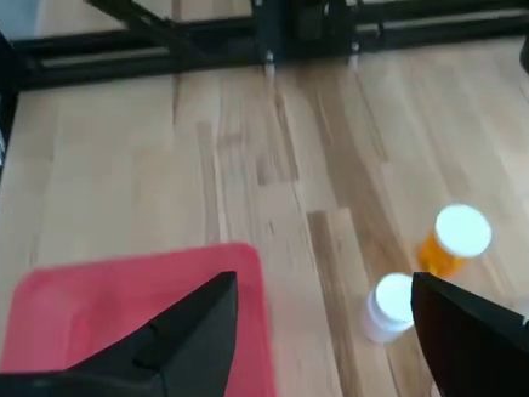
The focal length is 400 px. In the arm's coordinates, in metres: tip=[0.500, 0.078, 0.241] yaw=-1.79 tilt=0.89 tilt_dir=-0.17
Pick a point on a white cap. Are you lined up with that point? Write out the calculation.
White cap: at (462, 228)
Spot straight below the gripper: (320, 395)
Gap right in the image ≈ 0.118 m
Gap up in the image ≈ 0.116 m
Image right, in the arm's axes = (cos(yaw), sin(yaw)) = (cos(-1.79), sin(-1.79)) = (-0.217, -0.976)
Image up, in the arm's axes = (-sin(yaw), cos(yaw)) = (0.976, -0.217)
Move = gap right × image right + gap up × image up = 0.118 × (-0.217, -0.976) + 0.116 × (0.976, -0.217) = (0.088, -0.140) m
New position = tip + move = (0.500, 0.078) + (0.088, -0.140) = (0.588, -0.062) m
Length of the move = √(0.088² + (-0.140)²) = 0.165 m
Lined up (within 0.02 m)? 0.165 ≥ 0.02, so no
